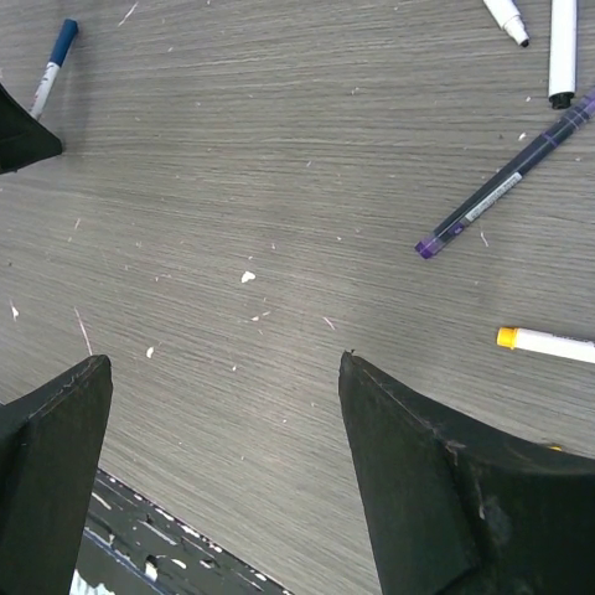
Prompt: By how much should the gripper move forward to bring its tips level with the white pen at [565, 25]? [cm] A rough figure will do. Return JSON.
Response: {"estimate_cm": 15}

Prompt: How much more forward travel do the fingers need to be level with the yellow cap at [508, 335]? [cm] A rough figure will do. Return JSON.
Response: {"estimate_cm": 5}

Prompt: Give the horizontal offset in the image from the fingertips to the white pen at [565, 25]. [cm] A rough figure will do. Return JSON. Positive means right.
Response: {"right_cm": 15}

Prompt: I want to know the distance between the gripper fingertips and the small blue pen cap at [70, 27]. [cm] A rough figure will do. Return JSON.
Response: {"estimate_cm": 39}

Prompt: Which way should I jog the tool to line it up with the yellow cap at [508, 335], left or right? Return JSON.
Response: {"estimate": "right"}

